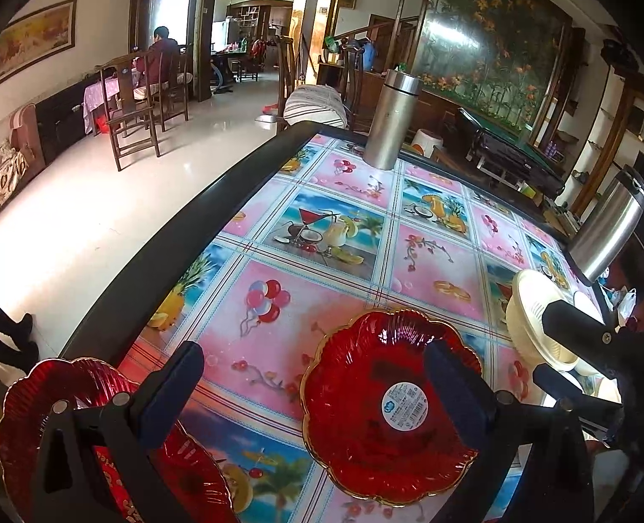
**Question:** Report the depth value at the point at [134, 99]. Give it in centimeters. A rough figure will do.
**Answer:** The depth is 136 cm.

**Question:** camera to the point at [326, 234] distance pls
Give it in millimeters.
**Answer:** 298 mm.

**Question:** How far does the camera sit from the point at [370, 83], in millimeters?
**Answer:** About 2272 mm from the camera.

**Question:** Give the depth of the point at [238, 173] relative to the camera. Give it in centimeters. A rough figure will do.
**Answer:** The camera is 36 cm from the point at [238, 173].

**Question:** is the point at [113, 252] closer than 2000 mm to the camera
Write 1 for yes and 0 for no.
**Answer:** 1

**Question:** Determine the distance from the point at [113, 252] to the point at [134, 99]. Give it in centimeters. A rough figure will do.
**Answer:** About 133 cm.

